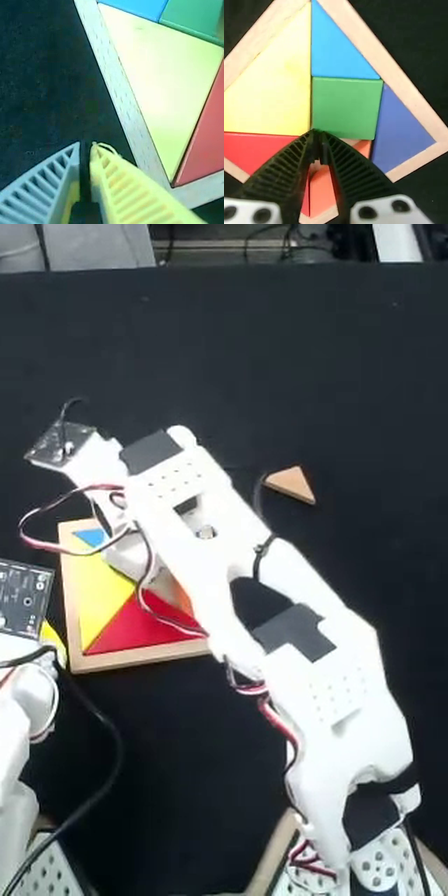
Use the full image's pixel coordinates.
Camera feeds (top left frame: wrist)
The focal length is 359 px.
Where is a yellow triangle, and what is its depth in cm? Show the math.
Position in the image: (166, 84)
Edges: (133, 94), (223, 56)
Apparent size = sqrt((223 - 133)**2 + (94 - 56)**2) = 98 px
Real size ~ 4.8 cm
Depth = focal length * real size / apparent size = 359 * 4.8 / 98 = 17.6 cm
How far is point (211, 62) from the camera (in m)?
0.176
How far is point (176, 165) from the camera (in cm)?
16.0
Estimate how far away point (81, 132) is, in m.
0.169
